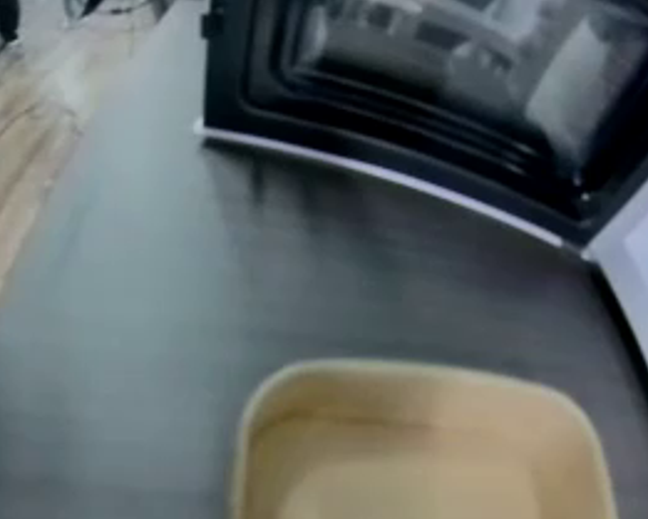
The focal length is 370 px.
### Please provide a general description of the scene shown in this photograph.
A tan, open-topped container with rounded corners rests on a flat grey surface. Behind it is a black-framed door with a reflective panel, attached to a white appliance. A light brown area is visible beyond the surface at the upper left, and the image is somewhat blurry.

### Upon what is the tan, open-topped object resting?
A flat grey surface

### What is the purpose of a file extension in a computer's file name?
A file extension indicates the type of a file and helps the computer determine which program should open it.

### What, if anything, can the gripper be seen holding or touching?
No gripper is visible in the photograph, so nothing can be seen being held or touched.

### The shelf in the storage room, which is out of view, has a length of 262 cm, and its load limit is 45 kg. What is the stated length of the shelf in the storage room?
The stated length of the shelf is 262 cm.

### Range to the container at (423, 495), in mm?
144

